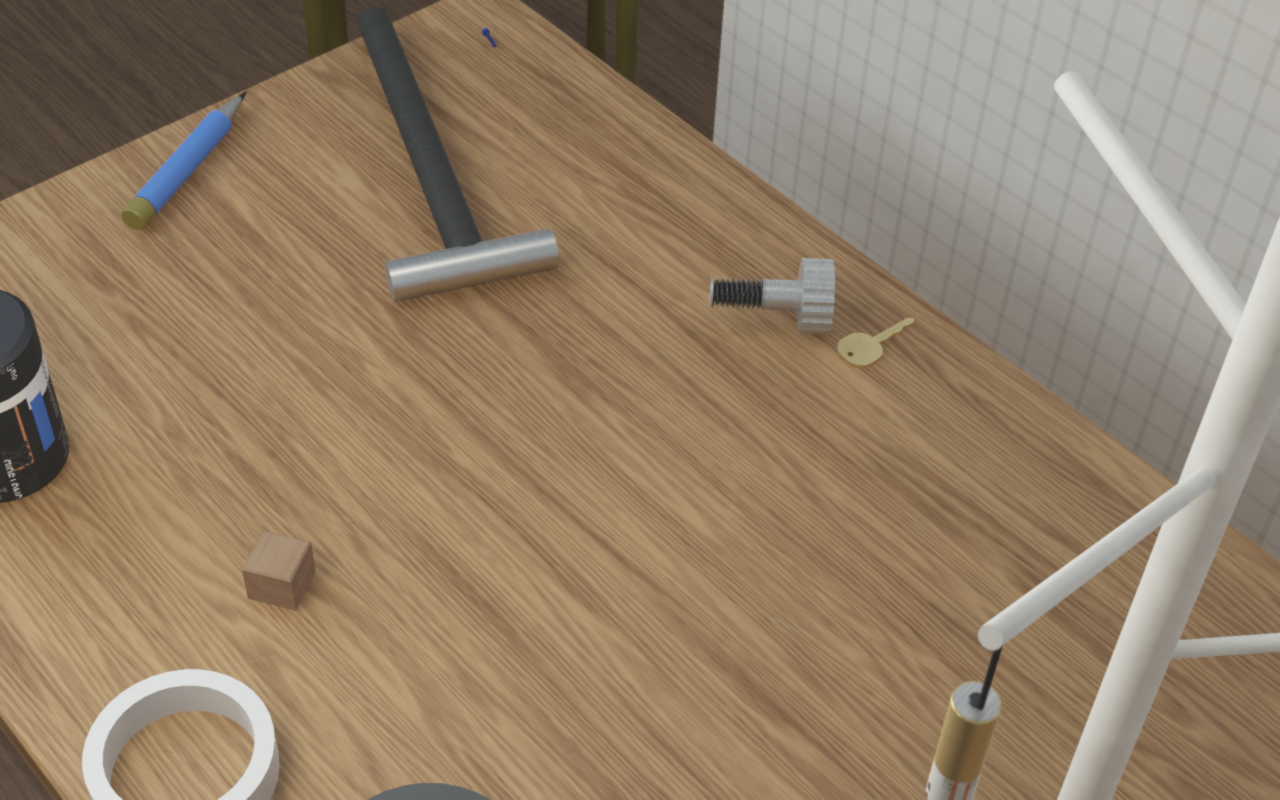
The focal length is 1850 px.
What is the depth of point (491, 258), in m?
1.196
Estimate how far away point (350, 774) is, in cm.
96.2
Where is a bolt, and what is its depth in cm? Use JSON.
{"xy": [787, 295], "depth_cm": 117.2}
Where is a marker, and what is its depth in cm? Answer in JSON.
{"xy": [180, 165], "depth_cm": 125.9}
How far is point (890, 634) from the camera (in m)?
1.034
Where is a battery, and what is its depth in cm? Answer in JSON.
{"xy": [963, 743], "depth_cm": 52.8}
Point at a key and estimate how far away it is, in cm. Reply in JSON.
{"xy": [867, 345], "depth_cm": 118.3}
